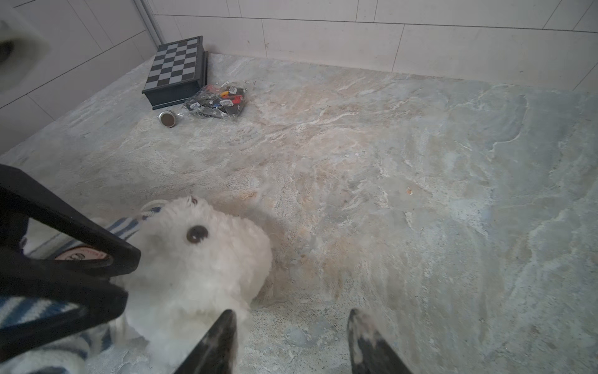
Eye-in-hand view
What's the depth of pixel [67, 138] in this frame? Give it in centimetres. 45.1 cm or so.
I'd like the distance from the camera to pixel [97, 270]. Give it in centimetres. It's 12.5 cm away.
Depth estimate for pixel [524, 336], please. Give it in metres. 0.192 m or so.
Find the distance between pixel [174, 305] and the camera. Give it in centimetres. 14.4 cm, roughly.
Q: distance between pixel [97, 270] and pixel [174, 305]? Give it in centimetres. Around 4.9 cm.
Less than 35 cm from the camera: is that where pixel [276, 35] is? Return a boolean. False
